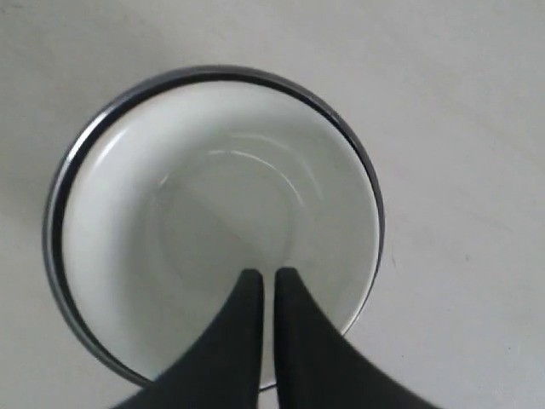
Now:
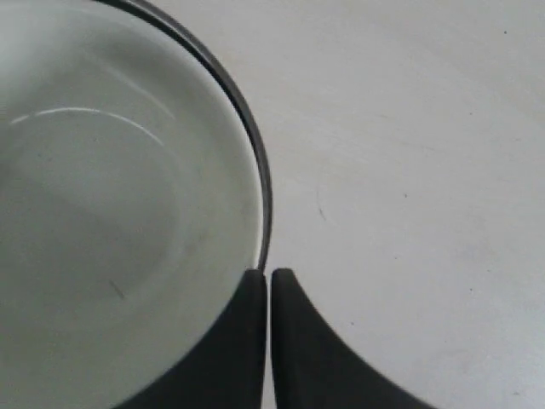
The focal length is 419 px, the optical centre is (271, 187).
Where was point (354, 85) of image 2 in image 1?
[437, 161]
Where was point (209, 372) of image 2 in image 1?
on the gripper
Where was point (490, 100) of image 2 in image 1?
out of view
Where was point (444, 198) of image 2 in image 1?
[500, 268]
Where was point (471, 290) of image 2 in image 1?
[512, 352]
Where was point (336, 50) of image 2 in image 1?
[427, 131]
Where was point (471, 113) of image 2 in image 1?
[533, 200]
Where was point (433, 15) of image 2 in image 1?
[512, 113]
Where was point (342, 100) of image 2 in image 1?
[425, 172]
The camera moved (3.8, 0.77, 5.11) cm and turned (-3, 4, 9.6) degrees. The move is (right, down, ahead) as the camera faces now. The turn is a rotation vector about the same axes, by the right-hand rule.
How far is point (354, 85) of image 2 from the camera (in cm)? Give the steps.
Same point in image 1: (437, 161)
Lens distortion: small
With the camera's turn undone = (437, 161) rotated by (3, -4, -9.6) degrees = (397, 115)
Shift in x = 397 - 354 = 43 px
Pixels from centre = 397 - 271 = 126 px
Depth = (focal length * move right - pixels from centre * move ahead) / shift = (419 * 3.8 - 126 * 5.11) / 43 = (1592.2 - 643.86) / 43 = 948.34 / 43 = 22.1 cm
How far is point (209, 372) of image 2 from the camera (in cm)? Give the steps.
Same point in image 1: it moves with the camera, so can't triangulate
Estimated depth ~ 6.8 cm
